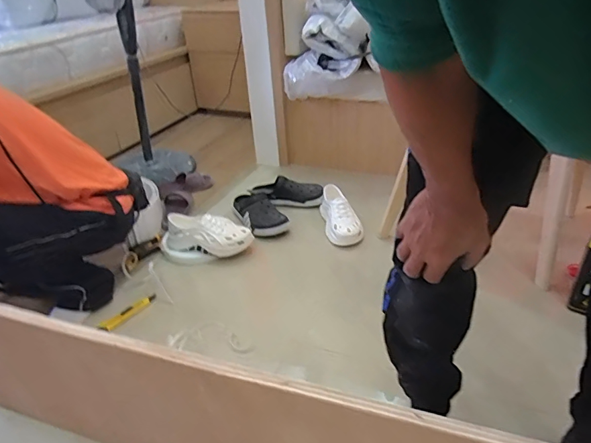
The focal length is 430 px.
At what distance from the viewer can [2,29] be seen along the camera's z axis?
190.5cm

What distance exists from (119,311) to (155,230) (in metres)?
0.422

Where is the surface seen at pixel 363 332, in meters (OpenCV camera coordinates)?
(0.174, 0.284, 1.094)

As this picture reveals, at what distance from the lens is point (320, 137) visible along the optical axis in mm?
1656

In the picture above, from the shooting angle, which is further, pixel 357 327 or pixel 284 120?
pixel 284 120

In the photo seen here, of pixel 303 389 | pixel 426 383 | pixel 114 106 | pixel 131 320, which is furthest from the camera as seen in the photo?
pixel 114 106

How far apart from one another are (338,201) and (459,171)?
34.60 inches

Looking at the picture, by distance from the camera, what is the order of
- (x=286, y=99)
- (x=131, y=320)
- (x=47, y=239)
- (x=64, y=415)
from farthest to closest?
(x=286, y=99) → (x=131, y=320) → (x=47, y=239) → (x=64, y=415)

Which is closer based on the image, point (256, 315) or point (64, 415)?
point (64, 415)

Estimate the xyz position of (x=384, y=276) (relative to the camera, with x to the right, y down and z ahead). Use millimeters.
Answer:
(257, 158, 1230)

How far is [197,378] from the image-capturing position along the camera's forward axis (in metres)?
0.600

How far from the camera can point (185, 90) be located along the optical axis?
206.9cm

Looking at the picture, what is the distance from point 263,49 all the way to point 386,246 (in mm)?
884

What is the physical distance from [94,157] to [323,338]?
726mm

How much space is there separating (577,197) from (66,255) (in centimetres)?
141.0

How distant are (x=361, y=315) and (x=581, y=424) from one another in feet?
1.767

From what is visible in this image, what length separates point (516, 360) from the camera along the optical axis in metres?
1.028

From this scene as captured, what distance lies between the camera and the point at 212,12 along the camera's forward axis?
85.69 inches

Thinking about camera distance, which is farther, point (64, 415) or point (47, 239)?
point (47, 239)

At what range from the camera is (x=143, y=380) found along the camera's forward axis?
64.7 cm

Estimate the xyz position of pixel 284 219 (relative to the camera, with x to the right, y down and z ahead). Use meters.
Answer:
(-0.035, -0.006, 1.348)

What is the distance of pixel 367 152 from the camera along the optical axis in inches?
63.53

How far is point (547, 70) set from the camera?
0.763 ft
